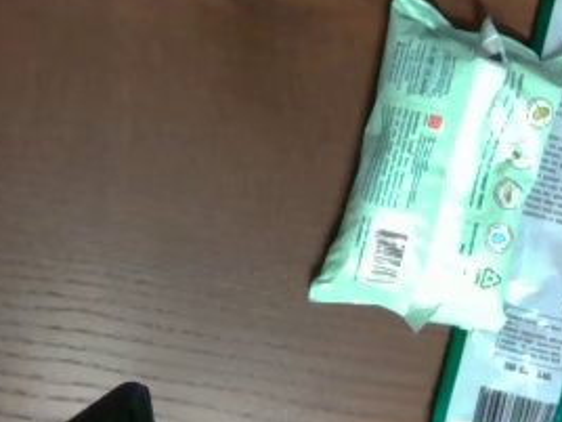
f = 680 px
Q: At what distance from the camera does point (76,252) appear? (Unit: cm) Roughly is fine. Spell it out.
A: Twenty-nine centimetres.
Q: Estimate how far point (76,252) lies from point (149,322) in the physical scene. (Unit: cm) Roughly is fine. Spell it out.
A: Four centimetres.
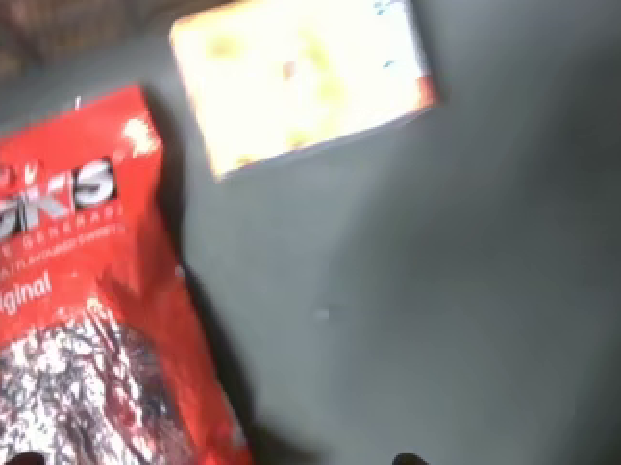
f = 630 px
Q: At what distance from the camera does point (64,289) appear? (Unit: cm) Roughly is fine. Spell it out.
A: Nineteen centimetres.
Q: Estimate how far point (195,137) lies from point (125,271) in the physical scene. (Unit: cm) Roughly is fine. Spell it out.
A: Six centimetres.
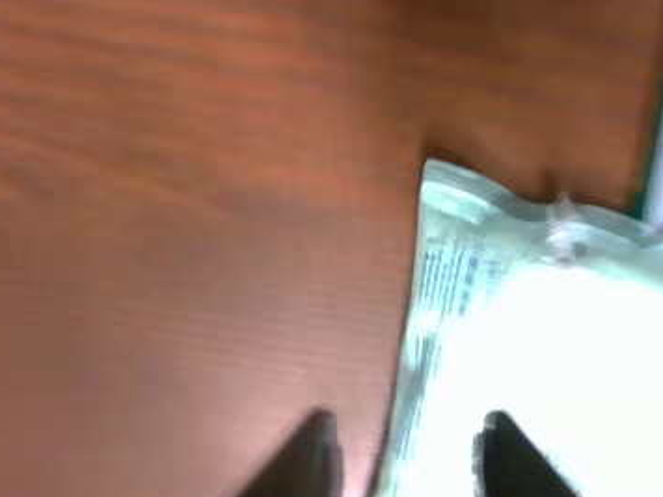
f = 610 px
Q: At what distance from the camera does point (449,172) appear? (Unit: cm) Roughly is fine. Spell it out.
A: Nineteen centimetres.
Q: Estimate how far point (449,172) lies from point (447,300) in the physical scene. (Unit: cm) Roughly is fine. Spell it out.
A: Four centimetres.
